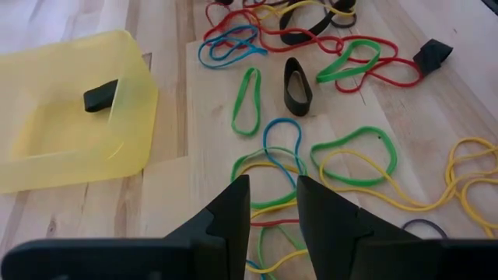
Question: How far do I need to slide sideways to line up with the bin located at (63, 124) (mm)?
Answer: Roughly 218mm left for the bin located at (63, 124).

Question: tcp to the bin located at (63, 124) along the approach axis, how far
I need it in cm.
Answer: 16.9cm or so.

